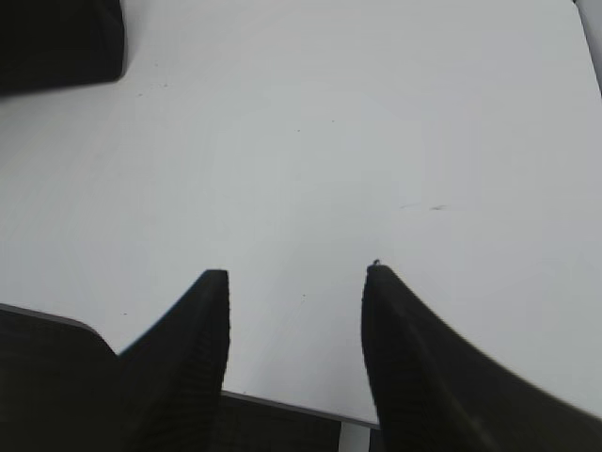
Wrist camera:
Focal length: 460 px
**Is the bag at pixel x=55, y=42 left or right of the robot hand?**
left

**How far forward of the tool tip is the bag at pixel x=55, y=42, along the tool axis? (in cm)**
32.7 centimetres

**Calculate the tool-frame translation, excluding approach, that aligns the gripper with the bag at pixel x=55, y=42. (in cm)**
left: 20.1 centimetres, up: 3.8 centimetres

